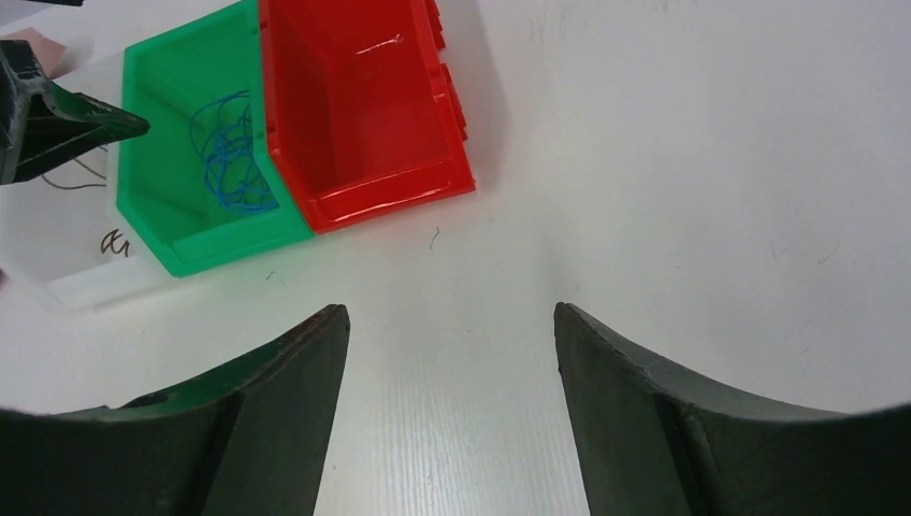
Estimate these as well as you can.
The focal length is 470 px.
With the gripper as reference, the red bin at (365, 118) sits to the left.
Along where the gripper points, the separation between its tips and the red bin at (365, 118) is 9.7 in.
